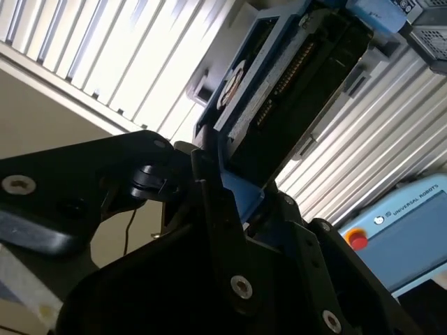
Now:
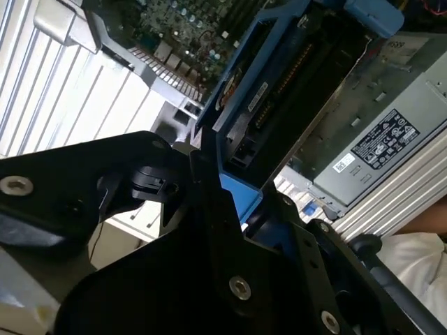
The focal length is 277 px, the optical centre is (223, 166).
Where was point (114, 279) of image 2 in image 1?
on the gripper
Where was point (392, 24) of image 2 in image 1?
moved
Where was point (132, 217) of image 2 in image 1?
hidden
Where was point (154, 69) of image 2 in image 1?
out of view
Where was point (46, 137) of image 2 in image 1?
[83, 22]
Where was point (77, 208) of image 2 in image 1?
on the gripper
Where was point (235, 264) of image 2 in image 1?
on the gripper
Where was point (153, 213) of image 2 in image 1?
hidden
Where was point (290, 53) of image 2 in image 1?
moved
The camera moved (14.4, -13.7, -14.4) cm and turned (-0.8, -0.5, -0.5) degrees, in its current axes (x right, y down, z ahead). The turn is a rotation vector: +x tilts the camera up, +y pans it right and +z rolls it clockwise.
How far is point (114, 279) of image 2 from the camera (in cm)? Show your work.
Match in image 1: it moves with the camera, so can't triangulate
Estimated depth ≈ 6.2 cm
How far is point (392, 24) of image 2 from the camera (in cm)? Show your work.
Match in image 1: it moved, so can't triangulate
Estimated depth ≈ 10.7 cm
